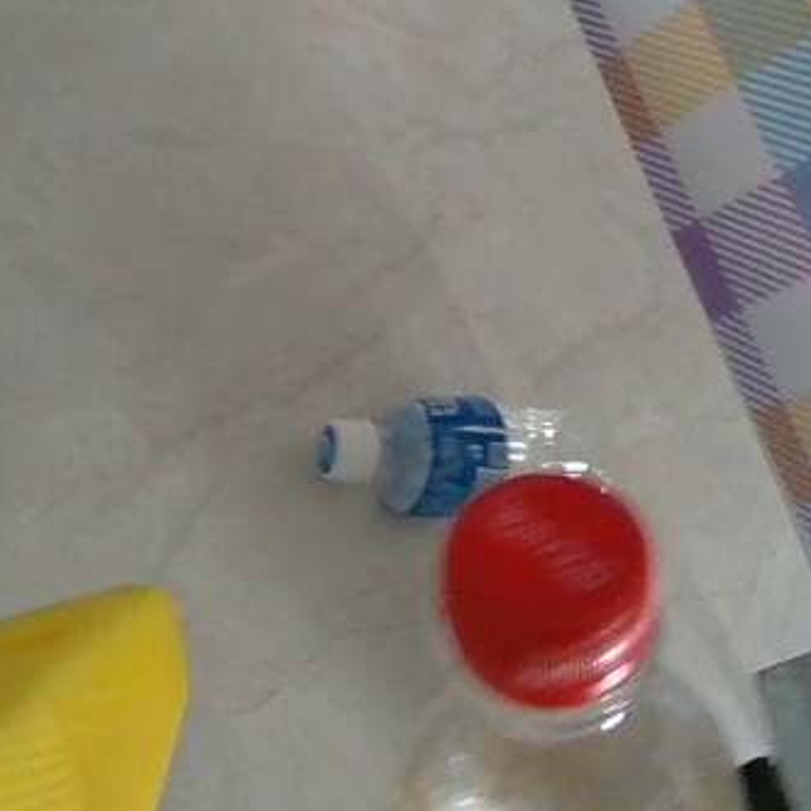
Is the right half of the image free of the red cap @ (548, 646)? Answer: No.
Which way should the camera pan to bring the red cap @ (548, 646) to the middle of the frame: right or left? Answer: Right.
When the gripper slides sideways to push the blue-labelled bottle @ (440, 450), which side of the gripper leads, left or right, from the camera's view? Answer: Left.
